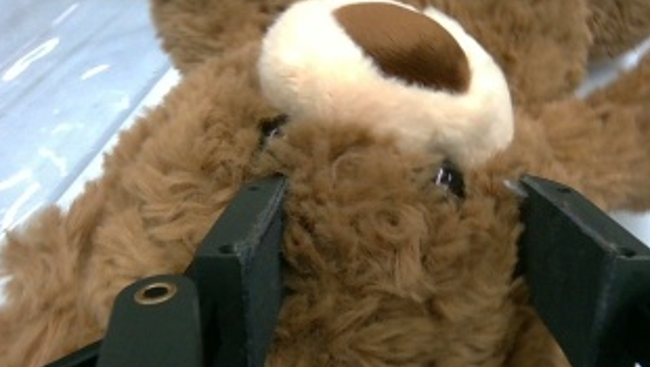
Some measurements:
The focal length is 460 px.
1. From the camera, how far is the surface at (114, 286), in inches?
approx. 3.8 in
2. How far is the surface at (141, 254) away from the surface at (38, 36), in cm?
approx. 29.9 cm
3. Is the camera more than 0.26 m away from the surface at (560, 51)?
no
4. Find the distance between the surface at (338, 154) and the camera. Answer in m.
approx. 0.097 m
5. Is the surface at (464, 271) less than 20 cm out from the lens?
yes
